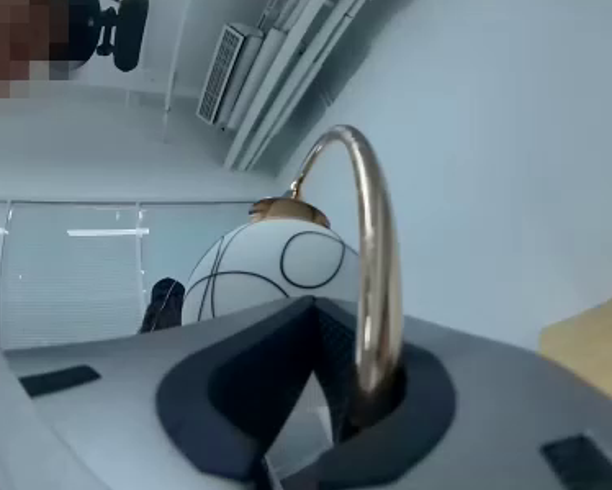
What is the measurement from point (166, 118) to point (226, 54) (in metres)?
0.868

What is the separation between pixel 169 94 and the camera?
5.370 feet

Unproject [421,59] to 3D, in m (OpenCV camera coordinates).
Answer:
(0.690, -1.044, 1.079)

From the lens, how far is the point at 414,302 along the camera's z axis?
4.811 ft

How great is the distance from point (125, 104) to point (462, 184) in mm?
2891

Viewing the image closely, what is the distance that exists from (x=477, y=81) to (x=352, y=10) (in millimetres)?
906

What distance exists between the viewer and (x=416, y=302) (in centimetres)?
145.7

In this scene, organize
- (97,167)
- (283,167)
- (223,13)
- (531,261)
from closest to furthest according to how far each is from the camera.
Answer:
(531,261)
(223,13)
(97,167)
(283,167)

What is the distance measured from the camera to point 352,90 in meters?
1.555

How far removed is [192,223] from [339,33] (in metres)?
1.922

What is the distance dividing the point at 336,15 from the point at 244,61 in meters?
0.727

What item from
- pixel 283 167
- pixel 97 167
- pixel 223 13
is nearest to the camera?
pixel 223 13

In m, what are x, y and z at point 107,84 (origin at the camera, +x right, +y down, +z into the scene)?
(-1.861, -1.310, 1.573)

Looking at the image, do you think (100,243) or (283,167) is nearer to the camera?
(100,243)

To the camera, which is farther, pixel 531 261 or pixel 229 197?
pixel 229 197

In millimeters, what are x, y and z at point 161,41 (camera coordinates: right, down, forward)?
(-1232, -1550, 1389)

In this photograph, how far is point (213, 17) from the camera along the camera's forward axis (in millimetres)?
1351

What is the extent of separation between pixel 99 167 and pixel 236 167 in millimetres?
1290

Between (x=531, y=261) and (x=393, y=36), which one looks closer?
(x=531, y=261)

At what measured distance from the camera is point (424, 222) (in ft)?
4.337

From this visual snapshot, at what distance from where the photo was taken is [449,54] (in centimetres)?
94.5

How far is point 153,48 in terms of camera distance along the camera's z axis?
1.417 meters

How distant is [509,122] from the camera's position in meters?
0.833
